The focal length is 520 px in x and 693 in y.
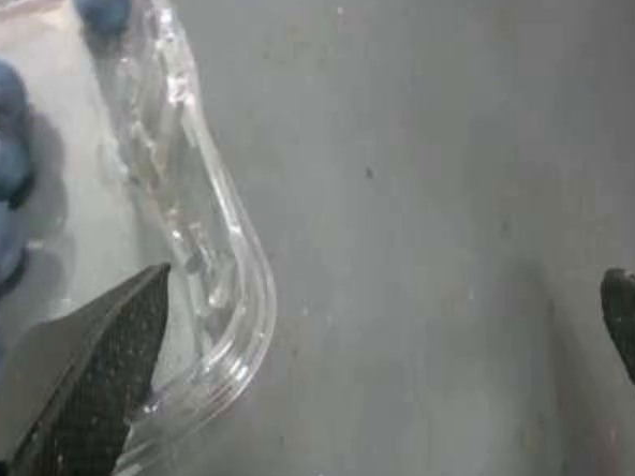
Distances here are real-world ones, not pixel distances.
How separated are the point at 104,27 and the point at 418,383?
16.7 cm

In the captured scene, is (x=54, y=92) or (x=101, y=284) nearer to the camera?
(x=101, y=284)

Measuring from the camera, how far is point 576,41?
195mm

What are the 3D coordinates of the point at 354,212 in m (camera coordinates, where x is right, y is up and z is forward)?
(0.012, 0.006, 0.165)

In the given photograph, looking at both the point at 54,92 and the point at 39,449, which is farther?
the point at 54,92

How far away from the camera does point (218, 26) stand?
216 millimetres

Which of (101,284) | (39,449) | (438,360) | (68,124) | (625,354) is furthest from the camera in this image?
(68,124)

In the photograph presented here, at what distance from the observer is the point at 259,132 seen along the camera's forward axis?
185 millimetres

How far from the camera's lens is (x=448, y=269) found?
15.1 cm

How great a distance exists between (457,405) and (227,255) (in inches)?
2.98

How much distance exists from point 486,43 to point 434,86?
0.091ft

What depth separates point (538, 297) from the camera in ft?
0.472

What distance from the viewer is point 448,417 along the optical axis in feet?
0.427

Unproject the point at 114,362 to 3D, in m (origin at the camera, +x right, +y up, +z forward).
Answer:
(-0.036, -0.017, 0.092)

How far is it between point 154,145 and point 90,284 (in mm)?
45

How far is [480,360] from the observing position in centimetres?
13.7

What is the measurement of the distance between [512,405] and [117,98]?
16.1cm

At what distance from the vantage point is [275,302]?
15.2 cm

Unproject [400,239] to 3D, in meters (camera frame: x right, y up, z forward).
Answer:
(0.025, -0.001, 0.158)

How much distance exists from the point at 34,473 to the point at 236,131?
0.421 feet

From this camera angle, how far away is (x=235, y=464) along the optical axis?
0.130m

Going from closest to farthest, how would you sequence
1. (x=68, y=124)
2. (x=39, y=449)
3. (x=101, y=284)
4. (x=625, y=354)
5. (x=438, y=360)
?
(x=39, y=449) < (x=625, y=354) < (x=438, y=360) < (x=101, y=284) < (x=68, y=124)

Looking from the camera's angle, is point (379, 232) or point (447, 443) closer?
point (447, 443)
